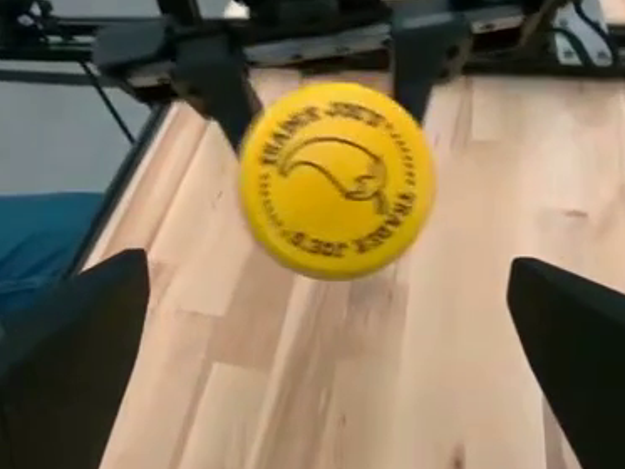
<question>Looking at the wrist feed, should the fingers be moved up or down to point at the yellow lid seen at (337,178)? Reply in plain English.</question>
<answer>In the camera picture, the jaws need to travel toward the yellow lid seen at (337,178) by going up.</answer>
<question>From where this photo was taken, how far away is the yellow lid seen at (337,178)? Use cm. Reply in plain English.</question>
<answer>As far as I can tell, the yellow lid seen at (337,178) is 13.1 centimeters from the camera.</answer>
